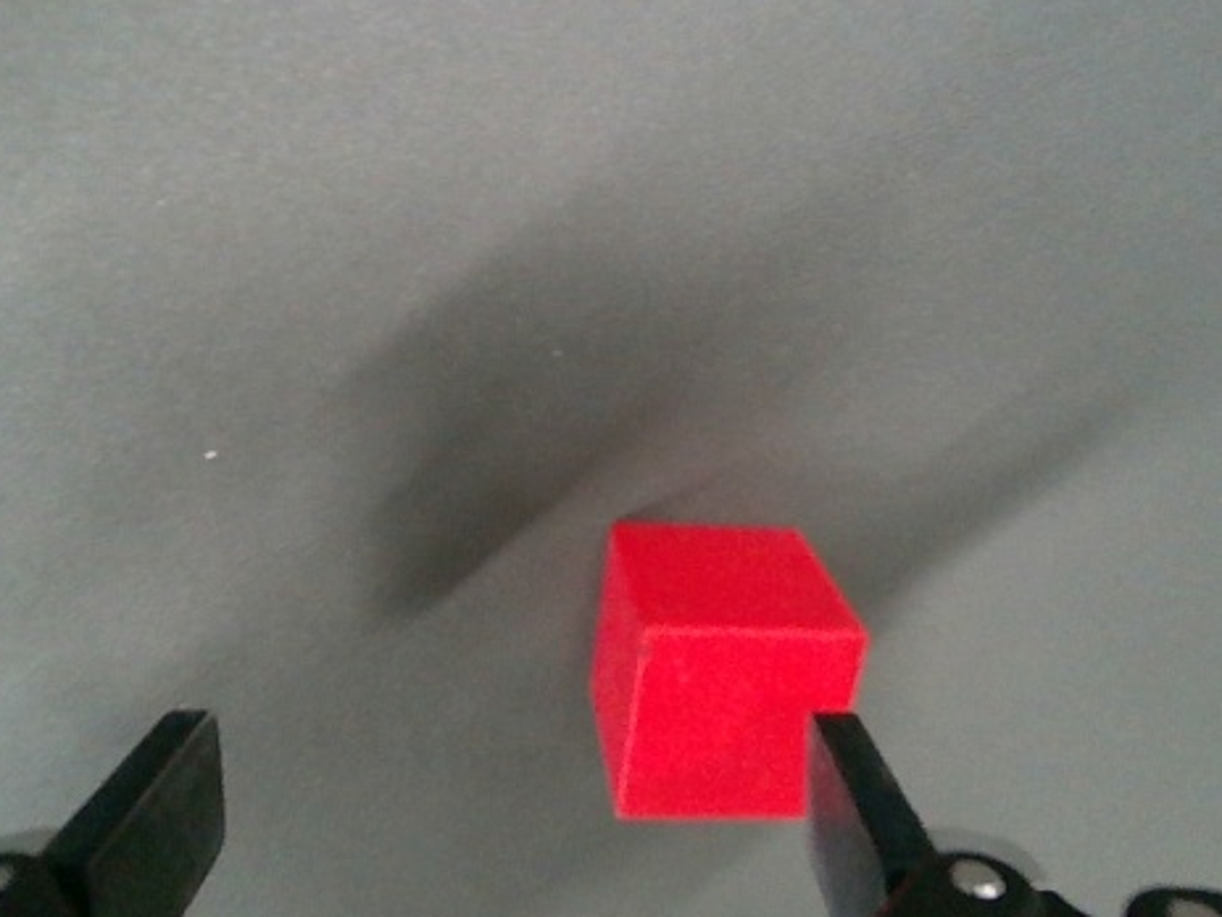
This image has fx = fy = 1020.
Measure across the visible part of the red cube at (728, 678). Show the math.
Physical size: about 4.7 cm
Edges: (723, 819), (734, 529)
Apparent size = sqrt((734 - 723)^2 + (819 - 529)^2) = 290 px
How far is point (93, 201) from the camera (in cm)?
15.2
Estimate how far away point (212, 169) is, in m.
0.152
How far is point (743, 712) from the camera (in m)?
0.149
